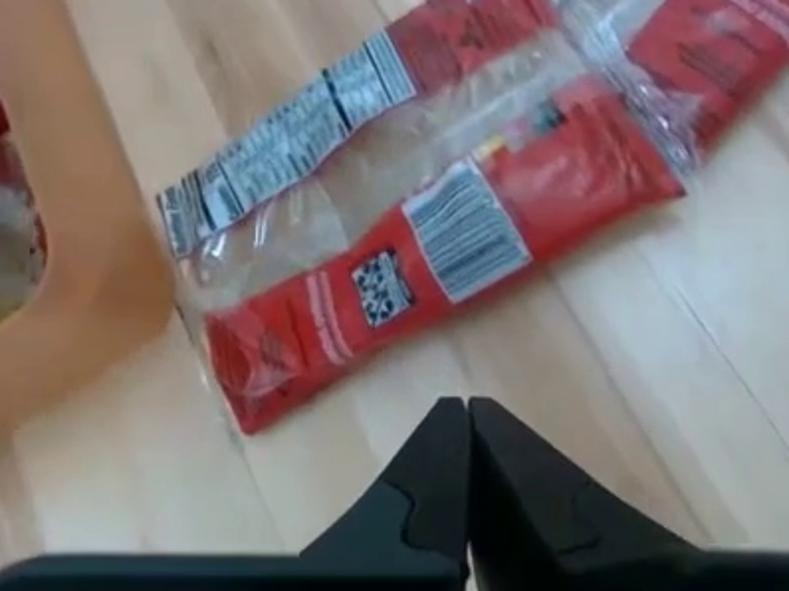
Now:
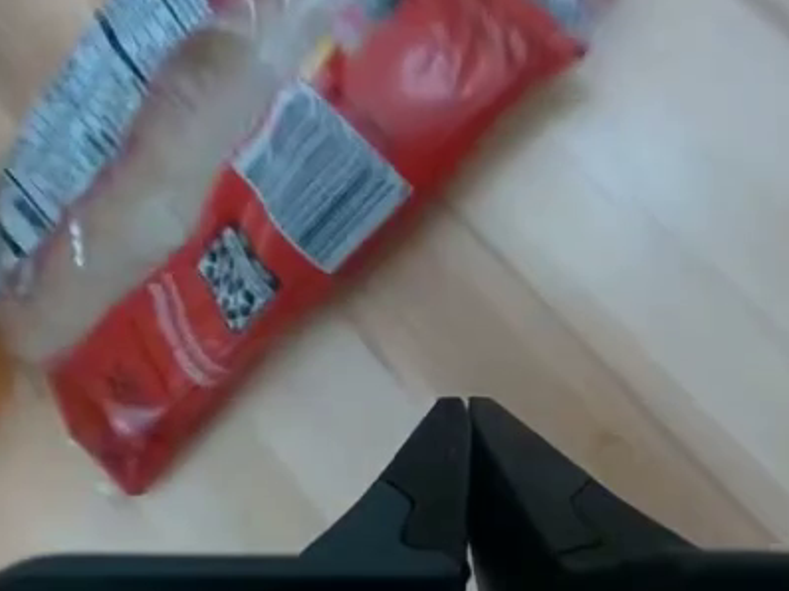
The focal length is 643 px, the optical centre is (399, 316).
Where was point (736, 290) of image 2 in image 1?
[755, 394]
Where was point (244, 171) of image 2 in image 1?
[409, 214]
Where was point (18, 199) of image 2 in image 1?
[223, 187]
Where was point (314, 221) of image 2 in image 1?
[455, 262]
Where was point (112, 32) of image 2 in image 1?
[332, 87]
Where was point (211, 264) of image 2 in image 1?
[363, 274]
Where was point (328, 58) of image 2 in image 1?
[495, 150]
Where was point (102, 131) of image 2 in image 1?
[302, 156]
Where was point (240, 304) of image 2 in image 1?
[381, 309]
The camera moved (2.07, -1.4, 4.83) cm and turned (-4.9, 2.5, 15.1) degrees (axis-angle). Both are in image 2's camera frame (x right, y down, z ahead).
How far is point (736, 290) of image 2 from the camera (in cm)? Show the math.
In image 1: (755, 394)
Lens distortion: small
Corrected for the turn = (755, 394) rotated by (4.9, -2.5, -15.1) degrees = (720, 249)
Disparity in y = 249 - 290 = -41 px
Pixels from centre = 249 - 316 = -67 px
Depth = (focal length * move down - pixels from centre * move ahead) / disparity = (643 * (-1.4) - (-67) * 4.83) / (-41) = (-900.2 - (-323.61)) / (-41) = -576.59 / (-41) = 14.1 cm
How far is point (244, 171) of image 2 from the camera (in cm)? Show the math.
In image 1: (409, 214)
Lens distortion: small
Corrected for the turn = (409, 214) rotated by (4.9, -2.5, -15.1) degrees = (346, 162)
Disparity in x = 346 - 244 = 102 px
Pixels from centre = 346 - 399 = -53 px
Depth = (focal length * move right - pixels from centre * move ahead) / disparity = (643 * 2.07 - (-53) * 4.83) / 102 = (1331.01 - (-255.99)) / 102 = 1587 / 102 = 15.6 cm
